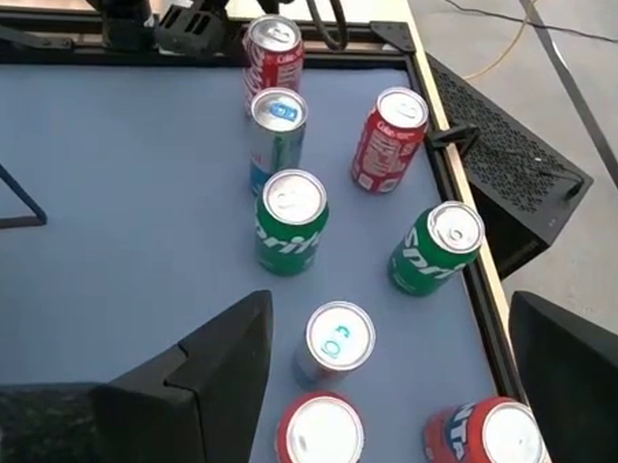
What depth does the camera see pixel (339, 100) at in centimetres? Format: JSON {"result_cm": 60.3}
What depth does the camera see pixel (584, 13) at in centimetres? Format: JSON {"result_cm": 232.2}
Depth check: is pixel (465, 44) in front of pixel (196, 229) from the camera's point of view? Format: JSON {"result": false}
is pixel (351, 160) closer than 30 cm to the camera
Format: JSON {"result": false}
